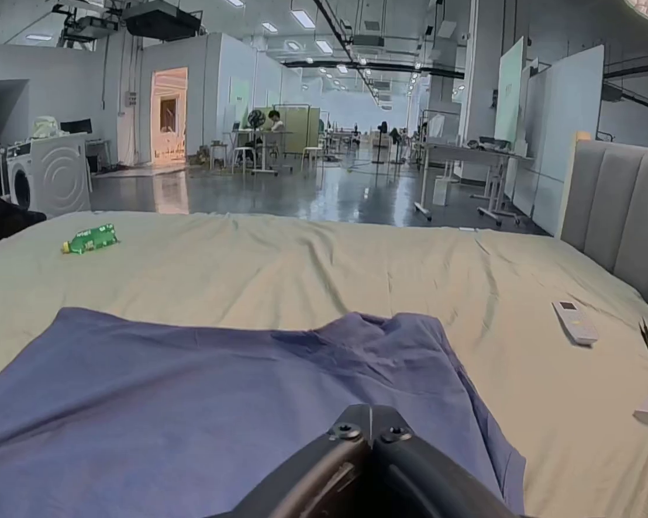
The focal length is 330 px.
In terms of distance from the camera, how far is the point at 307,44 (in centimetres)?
664.3

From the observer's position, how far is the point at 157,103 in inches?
259.76

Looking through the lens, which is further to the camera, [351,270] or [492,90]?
[492,90]

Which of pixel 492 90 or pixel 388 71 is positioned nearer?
pixel 492 90

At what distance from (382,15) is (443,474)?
27.482 ft

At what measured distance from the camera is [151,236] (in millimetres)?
874

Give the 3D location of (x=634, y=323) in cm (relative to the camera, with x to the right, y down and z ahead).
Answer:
(59.2, 12.3, 43.7)

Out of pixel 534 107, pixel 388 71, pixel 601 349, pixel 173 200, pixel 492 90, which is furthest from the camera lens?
pixel 388 71

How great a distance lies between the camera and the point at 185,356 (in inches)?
15.61

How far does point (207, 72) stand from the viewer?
6209mm

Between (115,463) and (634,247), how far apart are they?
3.313 feet

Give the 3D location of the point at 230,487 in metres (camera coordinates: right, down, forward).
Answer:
(-0.089, 0.195, 0.239)

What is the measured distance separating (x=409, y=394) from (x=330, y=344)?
0.114 meters

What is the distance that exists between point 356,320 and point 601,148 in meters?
0.879

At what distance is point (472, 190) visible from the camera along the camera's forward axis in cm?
470.8

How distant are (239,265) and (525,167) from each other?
12.586 ft

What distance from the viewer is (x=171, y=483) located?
23.5 cm

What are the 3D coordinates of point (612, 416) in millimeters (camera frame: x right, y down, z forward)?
(343, 195, 266)

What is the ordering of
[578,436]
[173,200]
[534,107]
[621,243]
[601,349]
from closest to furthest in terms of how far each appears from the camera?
[578,436]
[601,349]
[621,243]
[534,107]
[173,200]

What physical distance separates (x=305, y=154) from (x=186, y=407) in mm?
6616

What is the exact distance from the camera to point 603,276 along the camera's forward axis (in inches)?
24.55

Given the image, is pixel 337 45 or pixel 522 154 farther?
pixel 337 45

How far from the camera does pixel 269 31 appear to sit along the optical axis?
652.3cm
